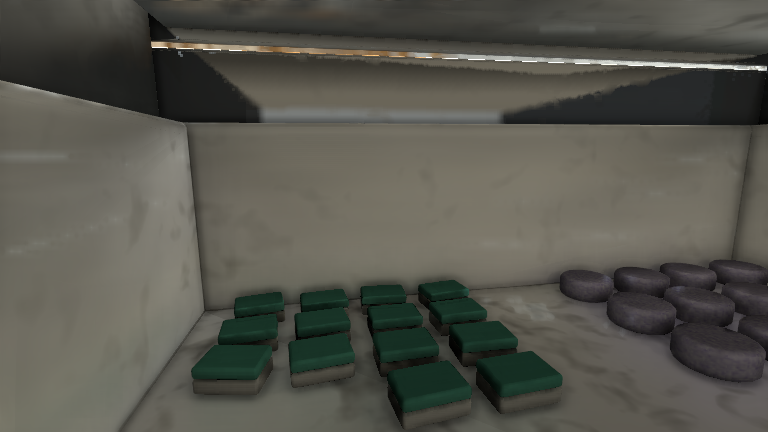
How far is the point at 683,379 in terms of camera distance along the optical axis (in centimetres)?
20.7

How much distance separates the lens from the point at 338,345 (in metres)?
0.216

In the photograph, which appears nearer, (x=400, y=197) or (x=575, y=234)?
(x=400, y=197)

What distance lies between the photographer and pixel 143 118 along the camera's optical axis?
0.209m

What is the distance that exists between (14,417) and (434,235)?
271 millimetres

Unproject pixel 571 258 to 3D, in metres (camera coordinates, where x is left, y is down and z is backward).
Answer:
(-0.183, 0.042, -0.358)

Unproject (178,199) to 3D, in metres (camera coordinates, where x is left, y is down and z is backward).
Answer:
(0.144, -0.012, -0.256)

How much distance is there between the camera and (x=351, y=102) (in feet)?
1.010

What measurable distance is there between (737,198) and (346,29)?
0.429 metres

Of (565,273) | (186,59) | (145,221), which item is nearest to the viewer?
(145,221)

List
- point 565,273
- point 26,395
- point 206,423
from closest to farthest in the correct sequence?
point 26,395, point 206,423, point 565,273

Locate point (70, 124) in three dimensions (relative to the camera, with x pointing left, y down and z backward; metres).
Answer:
(0.125, -0.037, -0.146)

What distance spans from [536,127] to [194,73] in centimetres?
28.9

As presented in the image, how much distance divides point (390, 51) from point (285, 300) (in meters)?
0.230

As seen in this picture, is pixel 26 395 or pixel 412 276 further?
pixel 412 276

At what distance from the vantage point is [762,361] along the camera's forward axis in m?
0.200

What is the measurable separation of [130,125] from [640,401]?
30.3cm

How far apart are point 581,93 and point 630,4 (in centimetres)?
11.0

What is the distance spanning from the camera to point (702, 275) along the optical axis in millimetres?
327

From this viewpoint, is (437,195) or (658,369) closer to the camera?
(658,369)

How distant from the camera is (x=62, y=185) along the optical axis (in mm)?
140

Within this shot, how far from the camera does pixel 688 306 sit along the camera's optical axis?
27.1 cm

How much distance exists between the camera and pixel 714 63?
36.4 centimetres
